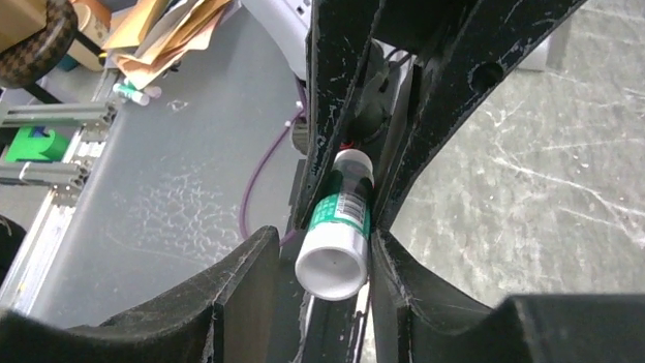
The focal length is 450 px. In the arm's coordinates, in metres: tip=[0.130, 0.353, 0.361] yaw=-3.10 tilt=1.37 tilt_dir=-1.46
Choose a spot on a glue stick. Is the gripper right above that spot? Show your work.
Glue stick: pixel (334, 253)
Spot straight below the gripper: (323, 238)
Offset right in the image ≈ 0.011 m
Offset up in the image ≈ -0.013 m
Image right, in the arm's axes = (cos(yaw), sin(yaw)) = (cos(-3.10), sin(-3.10)) = (-0.999, -0.042)
Image up, in the arm's axes = (-sin(yaw), cos(yaw)) = (0.042, -0.999)
Move = offset right * image right + offset up * image up = 0.011 * (-0.999, -0.042) + (-0.013) * (0.042, -0.999) = (-0.012, 0.013) m
New position = tip + move = (0.130, 0.353) + (-0.012, 0.013) = (0.118, 0.366) m
Distance to move = sqrt((-0.012)^2 + 0.013^2) = 0.018 m
Lined up (within 0.02 m)? 0.018 < 0.02, so yes
